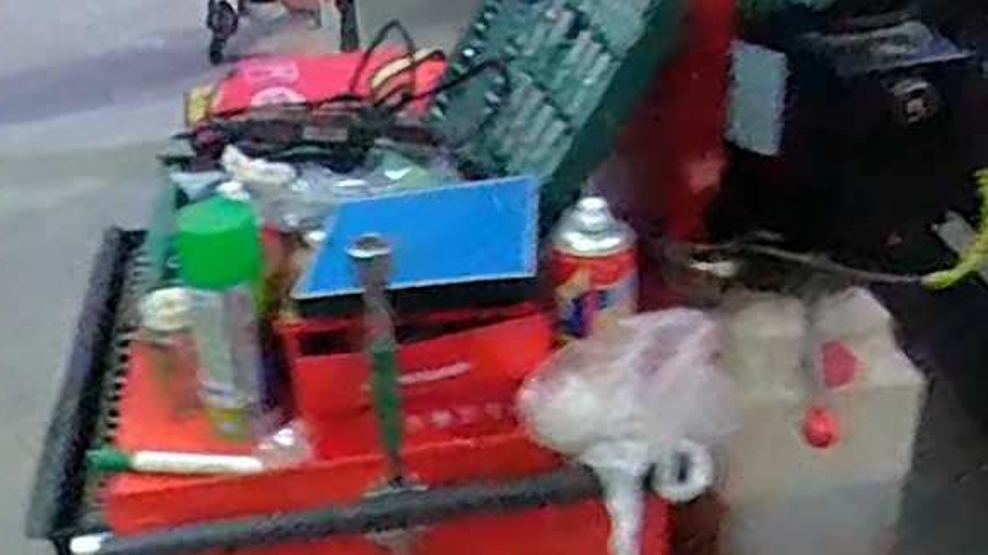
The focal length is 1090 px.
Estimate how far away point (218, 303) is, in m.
0.850
